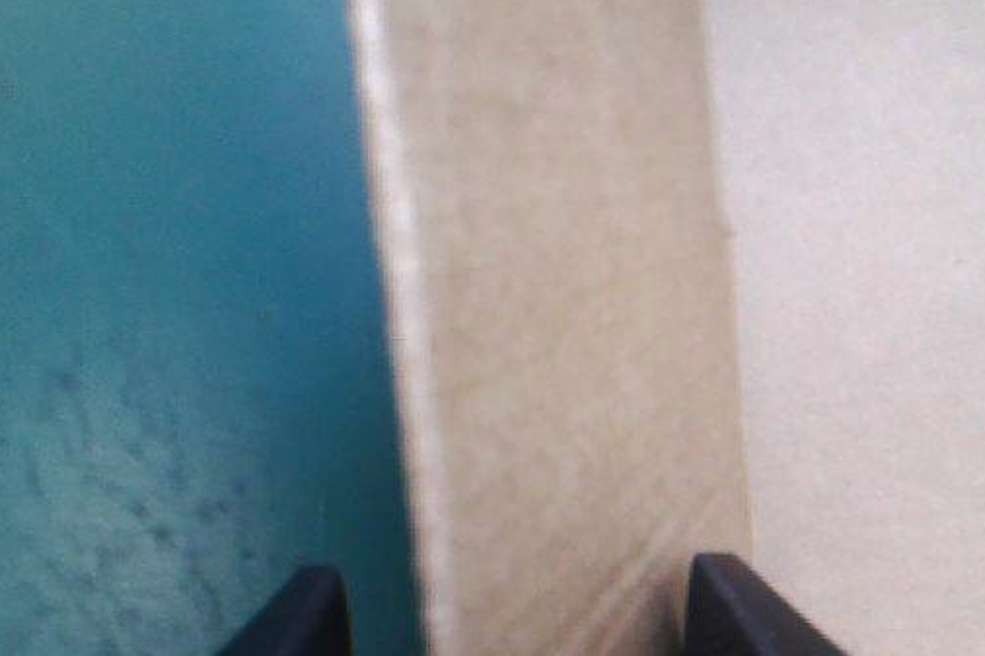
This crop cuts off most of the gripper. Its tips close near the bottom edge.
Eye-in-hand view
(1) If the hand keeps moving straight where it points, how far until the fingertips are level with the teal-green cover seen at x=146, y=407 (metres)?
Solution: 0.070 metres
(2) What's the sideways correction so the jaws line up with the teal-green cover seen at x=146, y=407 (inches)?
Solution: Left: 2.8 inches
